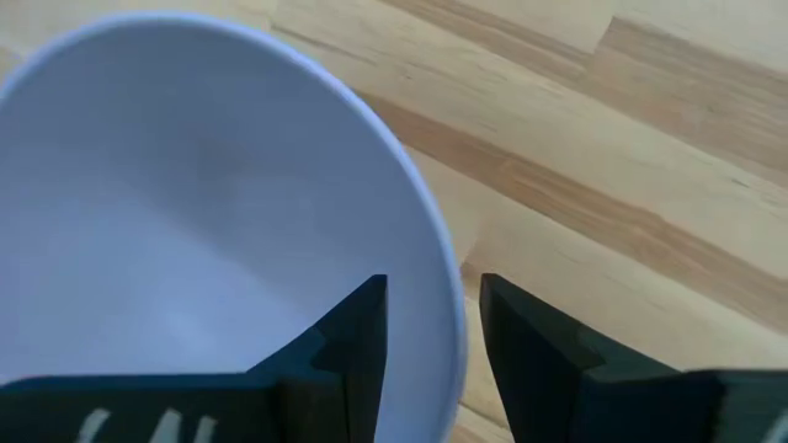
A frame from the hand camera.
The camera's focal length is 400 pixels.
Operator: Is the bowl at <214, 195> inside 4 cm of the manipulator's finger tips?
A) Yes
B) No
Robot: B
